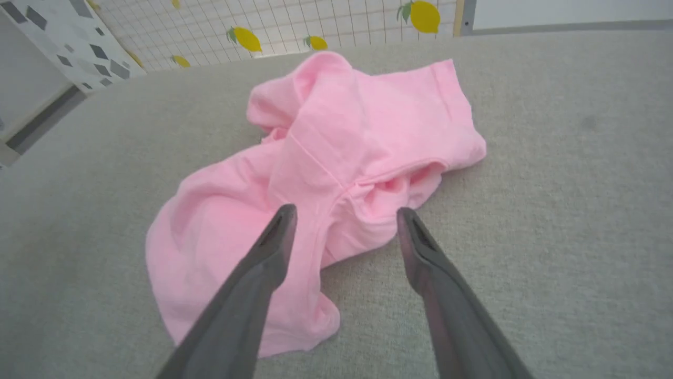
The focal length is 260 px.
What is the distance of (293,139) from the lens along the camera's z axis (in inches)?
5.41

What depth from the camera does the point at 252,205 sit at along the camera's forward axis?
0.533ft

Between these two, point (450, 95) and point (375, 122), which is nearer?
point (375, 122)

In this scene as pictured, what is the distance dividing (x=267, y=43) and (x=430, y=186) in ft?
3.098

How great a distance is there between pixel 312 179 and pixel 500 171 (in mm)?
135

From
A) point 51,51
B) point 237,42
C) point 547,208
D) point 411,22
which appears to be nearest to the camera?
point 547,208

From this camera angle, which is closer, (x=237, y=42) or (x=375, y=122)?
(x=375, y=122)

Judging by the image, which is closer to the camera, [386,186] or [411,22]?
[386,186]

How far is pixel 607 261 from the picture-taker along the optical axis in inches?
5.40

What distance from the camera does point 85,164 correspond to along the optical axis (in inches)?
12.28

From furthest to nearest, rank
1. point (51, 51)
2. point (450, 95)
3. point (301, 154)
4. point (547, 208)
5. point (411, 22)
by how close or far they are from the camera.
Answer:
point (51, 51) → point (411, 22) → point (450, 95) → point (547, 208) → point (301, 154)

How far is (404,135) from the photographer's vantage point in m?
0.165

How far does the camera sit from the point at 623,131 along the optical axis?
0.598 ft

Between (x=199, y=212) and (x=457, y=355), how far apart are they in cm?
15.8

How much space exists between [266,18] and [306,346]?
96.5cm

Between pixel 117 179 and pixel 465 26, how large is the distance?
3.401ft

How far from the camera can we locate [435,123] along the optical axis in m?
0.182

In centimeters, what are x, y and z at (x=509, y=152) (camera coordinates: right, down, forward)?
(12.7, -2.7, 18.9)

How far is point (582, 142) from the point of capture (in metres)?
0.182

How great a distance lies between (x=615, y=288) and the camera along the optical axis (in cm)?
13.0

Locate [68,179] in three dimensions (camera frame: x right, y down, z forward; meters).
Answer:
(-0.323, -0.011, 0.301)

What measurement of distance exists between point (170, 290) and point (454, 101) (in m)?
0.253

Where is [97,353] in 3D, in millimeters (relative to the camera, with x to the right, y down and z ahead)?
(-165, 114, 170)
